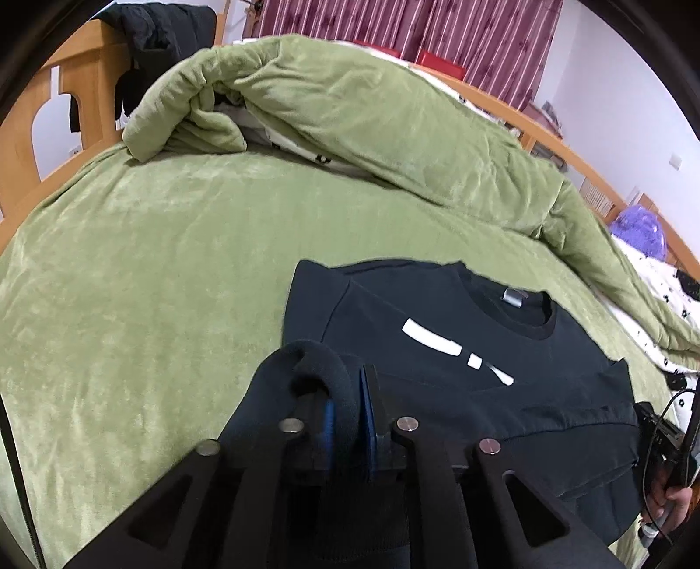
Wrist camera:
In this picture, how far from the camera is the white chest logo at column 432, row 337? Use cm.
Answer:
22.6
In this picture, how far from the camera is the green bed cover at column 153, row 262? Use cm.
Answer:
22.9
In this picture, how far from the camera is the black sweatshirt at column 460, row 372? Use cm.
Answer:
20.7
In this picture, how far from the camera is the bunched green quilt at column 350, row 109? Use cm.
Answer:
37.5
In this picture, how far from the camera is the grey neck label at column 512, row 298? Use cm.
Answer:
30.5
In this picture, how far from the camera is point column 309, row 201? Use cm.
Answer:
35.3
